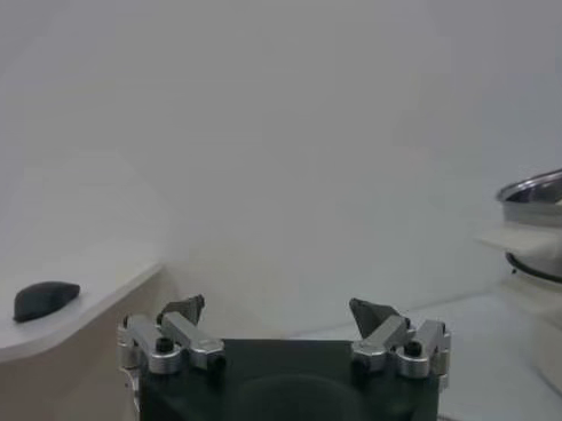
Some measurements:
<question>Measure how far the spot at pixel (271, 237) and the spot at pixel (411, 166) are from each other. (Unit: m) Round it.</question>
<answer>0.27 m</answer>
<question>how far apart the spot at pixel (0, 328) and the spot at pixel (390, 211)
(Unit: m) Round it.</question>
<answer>0.61 m</answer>
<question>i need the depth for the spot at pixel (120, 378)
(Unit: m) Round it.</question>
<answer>0.76 m</answer>
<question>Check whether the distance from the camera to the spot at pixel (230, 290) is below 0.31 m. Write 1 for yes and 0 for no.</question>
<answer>0</answer>
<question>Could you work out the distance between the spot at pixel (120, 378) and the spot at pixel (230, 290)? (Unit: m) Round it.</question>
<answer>0.32 m</answer>
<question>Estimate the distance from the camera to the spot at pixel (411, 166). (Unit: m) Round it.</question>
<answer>0.66 m</answer>
